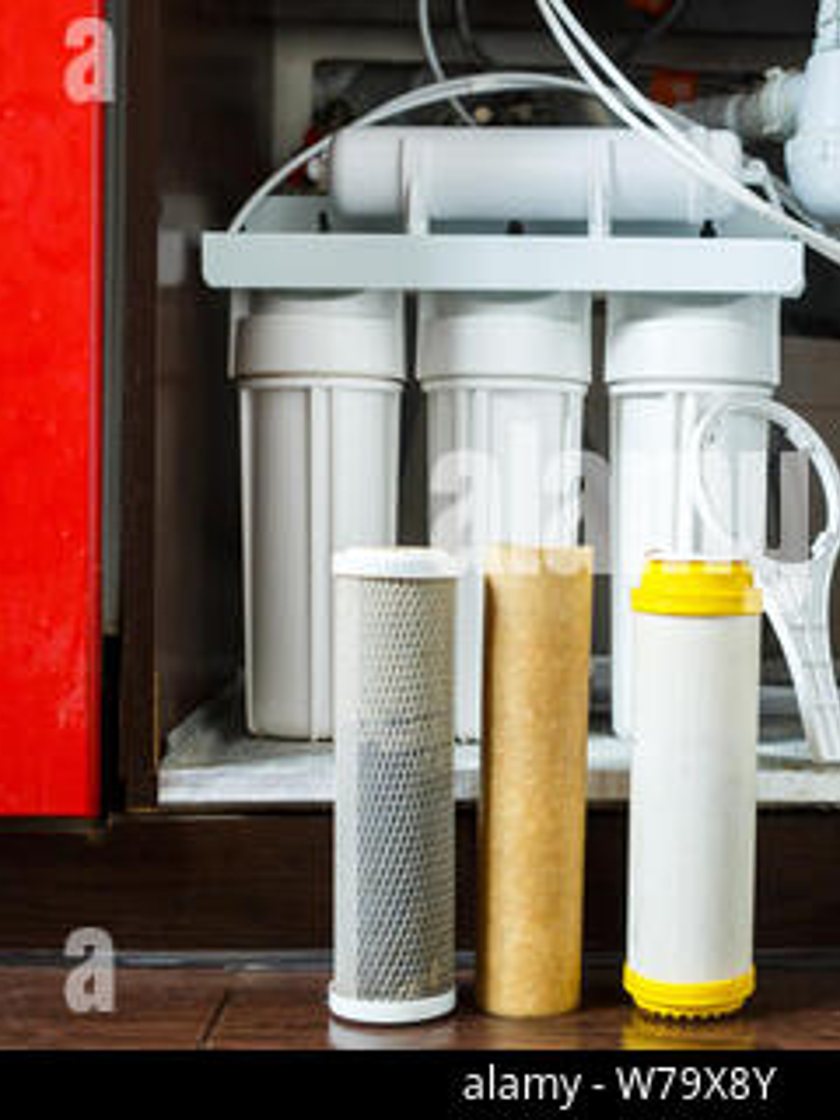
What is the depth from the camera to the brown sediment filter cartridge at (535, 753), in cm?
79.3
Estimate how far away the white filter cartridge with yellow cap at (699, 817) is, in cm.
78.2
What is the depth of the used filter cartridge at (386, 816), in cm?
77.2
